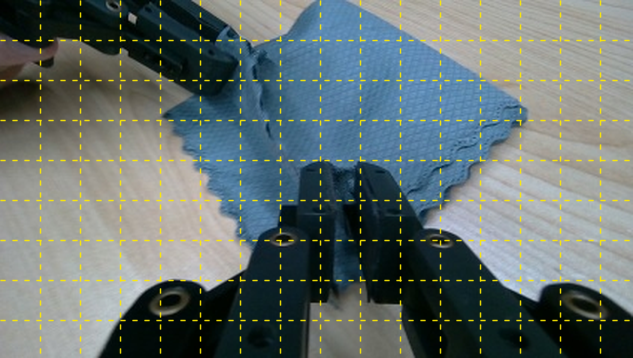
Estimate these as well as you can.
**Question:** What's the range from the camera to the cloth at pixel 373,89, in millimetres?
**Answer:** 137 mm

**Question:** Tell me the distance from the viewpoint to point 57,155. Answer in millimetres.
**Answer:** 162 mm

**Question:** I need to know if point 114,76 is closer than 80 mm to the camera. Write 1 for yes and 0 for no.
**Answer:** 0

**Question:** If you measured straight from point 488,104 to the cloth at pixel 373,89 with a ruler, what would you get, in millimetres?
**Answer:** 45 mm

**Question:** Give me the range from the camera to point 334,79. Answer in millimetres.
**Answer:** 143 mm

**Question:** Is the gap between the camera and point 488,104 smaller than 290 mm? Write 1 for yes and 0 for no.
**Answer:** 1

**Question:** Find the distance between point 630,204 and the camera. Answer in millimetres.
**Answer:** 116 mm

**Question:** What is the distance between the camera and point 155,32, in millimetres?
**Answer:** 131 mm

